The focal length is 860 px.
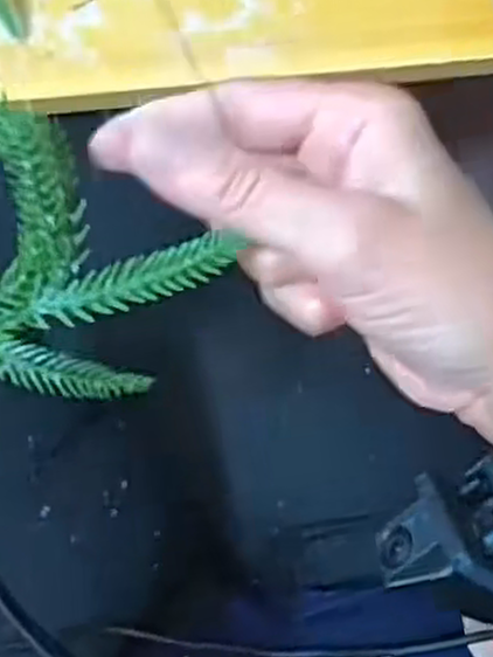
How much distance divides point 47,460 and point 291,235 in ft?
1.00

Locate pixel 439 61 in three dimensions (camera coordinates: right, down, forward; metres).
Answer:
(0.110, -0.152, 0.470)

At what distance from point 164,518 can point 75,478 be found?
0.173 feet

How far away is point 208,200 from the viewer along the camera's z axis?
0.702 ft

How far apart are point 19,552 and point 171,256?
274mm

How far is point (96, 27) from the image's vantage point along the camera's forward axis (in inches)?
18.78

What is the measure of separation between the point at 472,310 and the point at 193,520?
290mm

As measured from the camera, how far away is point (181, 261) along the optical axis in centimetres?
23.9

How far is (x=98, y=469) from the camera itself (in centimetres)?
47.5

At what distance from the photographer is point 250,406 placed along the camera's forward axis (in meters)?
0.42

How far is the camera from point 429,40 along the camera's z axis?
0.47 meters

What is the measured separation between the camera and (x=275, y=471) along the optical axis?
40.8 centimetres

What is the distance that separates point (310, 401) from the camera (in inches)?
15.75

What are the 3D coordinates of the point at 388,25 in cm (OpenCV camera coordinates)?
(8.0, -17.2, 46.9)

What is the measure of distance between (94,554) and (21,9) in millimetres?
298

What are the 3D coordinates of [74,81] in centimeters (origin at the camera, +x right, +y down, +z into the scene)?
(-9.2, -13.4, 46.7)

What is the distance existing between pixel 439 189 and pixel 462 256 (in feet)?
0.06

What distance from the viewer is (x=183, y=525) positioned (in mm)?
462
